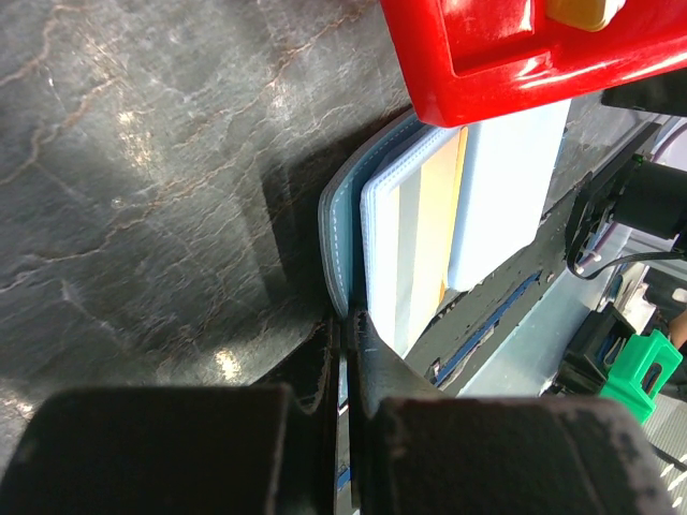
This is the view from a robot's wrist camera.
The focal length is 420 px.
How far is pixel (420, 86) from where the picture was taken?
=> 0.088 meters
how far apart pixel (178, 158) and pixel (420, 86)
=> 0.052 meters
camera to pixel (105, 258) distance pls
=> 0.084 meters
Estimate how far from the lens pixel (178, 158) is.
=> 0.086 meters
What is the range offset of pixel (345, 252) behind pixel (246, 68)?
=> 0.035 meters
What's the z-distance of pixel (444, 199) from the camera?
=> 0.153 meters
